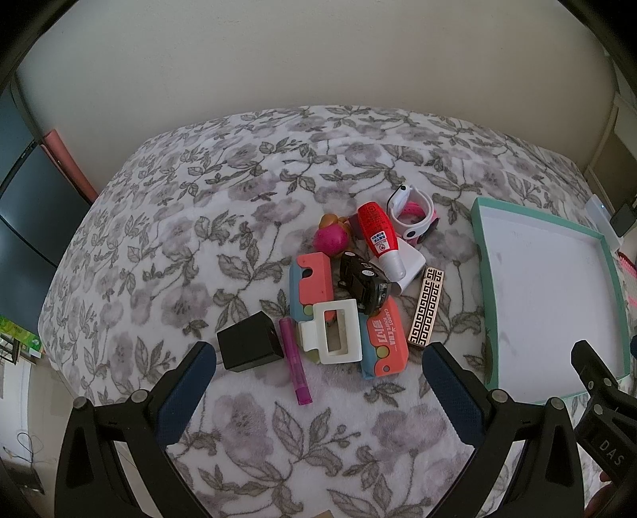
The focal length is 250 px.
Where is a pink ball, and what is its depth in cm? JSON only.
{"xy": [330, 240], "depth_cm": 23.6}
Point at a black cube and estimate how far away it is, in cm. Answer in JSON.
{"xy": [249, 344], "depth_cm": 20.0}
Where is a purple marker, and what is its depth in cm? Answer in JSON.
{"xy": [286, 324], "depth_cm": 21.4}
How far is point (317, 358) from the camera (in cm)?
20.4
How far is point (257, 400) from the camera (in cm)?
20.1
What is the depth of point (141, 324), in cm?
25.4
